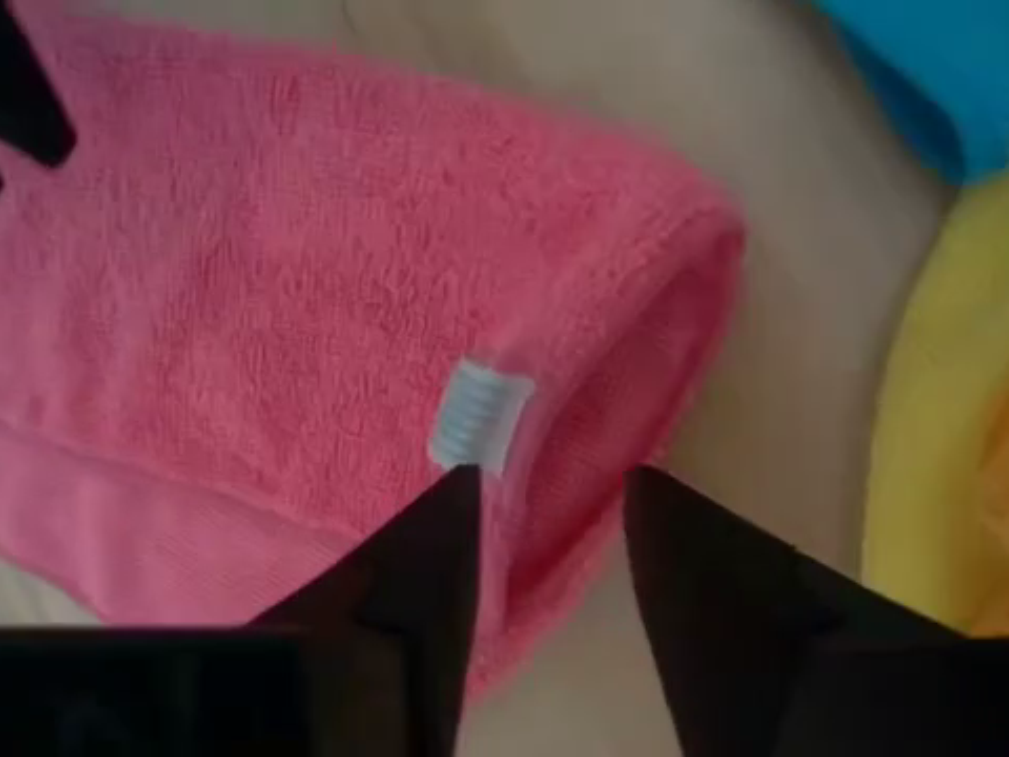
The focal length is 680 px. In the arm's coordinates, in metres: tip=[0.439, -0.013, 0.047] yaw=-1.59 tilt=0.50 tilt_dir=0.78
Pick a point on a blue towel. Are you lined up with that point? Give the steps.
Blue towel: pixel (997, 74)
Where the gripper would land: (617, 474)
Gap right in the picture ≈ 0.065 m
Gap up in the picture ≈ 0.069 m
Picture right, in the arm's axes = (cos(yaw), sin(yaw)) = (cos(-1.59), sin(-1.59)) = (-0.019, -1.000)
Picture up, in the arm's axes = (-sin(yaw), cos(yaw)) = (1.000, -0.019)
Move = gap right × picture right + gap up × picture up = 0.065 × (-0.019, -1.000) + 0.069 × (1.000, -0.019) = (0.068, -0.066) m
Target = tip + move = (0.439, -0.013) + (0.068, -0.066) = (0.507, -0.079) m
Length of the move = √(0.068² + (-0.066)²) = 0.095 m
Lined up (within 0.02 m)? 0.095 ≥ 0.02, so no
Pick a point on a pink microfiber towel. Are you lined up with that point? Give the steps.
Pink microfiber towel: pixel (148, 354)
Where the gripper would land: (617, 474)
Gap right in the picture ≈ -0.132 m
Gap up in the picture ≈ 0.027 m
Picture right, in the arm's axes = (cos(yaw), sin(yaw)) = (cos(-1.59), sin(-1.59)) = (-0.019, -1.000)
Picture up, in the arm's axes = (-sin(yaw), cos(yaw)) = (1.000, -0.019)
Move = gap right × picture right + gap up × picture up = -0.132 × (-0.019, -1.000) + 0.027 × (1.000, -0.019) = (0.030, 0.131) m
Target = tip + move = (0.439, -0.013) + (0.030, 0.131) = (0.469, 0.118) m
Length of the move = √(0.030² + 0.131²) = 0.134 m
Lined up (within 0.02 m)? 0.134 ≥ 0.02, so no
